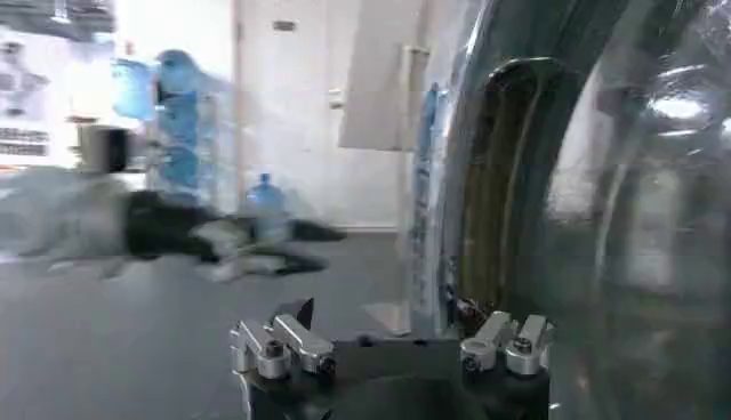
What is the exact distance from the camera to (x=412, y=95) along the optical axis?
4.699 feet
